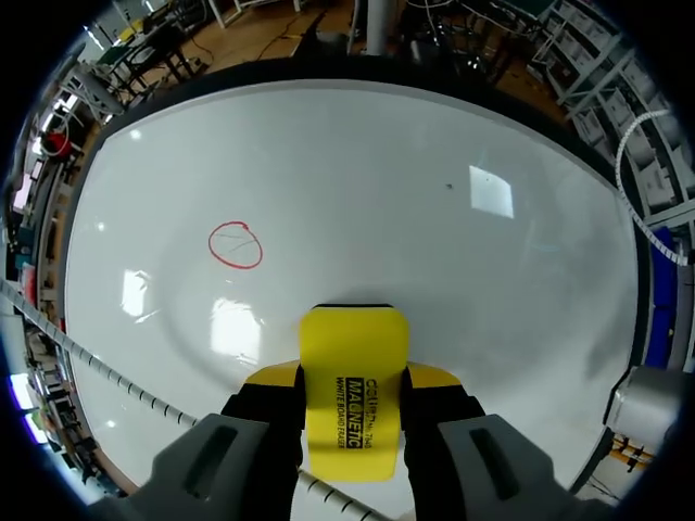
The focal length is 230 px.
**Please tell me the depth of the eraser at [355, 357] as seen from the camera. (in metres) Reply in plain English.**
Measured from the camera, the eraser at [355, 357] is 0.092 m away.

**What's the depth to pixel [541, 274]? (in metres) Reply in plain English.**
The estimated depth of pixel [541, 274] from the camera is 0.130 m.

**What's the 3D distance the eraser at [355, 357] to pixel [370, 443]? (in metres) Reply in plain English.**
The direct distance between the eraser at [355, 357] and pixel [370, 443] works out to 0.047 m.

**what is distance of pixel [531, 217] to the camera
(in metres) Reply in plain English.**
Along the camera's viewing axis, pixel [531, 217] is 0.135 m out.

